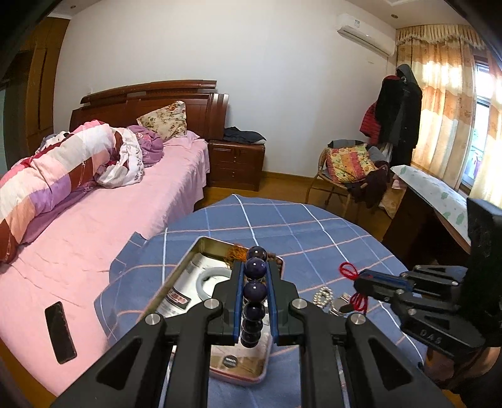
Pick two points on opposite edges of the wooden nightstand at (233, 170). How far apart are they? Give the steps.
Physical size ≈ 44.2 cm
Opposite edges: (232, 188), (237, 143)
Size in the image = √((237 − 232)² + (188 − 143)²) = 45 px
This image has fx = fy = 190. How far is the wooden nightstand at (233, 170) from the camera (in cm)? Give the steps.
Depth = focal length × physical size ÷ size in the image = 190 × 44.2 ÷ 45 = 186.6 cm
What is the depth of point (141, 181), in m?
0.873
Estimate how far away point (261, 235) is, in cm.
41.4
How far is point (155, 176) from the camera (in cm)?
93.9
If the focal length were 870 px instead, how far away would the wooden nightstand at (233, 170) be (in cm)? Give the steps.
Depth = focal length × physical size ÷ size in the image = 870 × 44.2 ÷ 45 = 854.5 cm
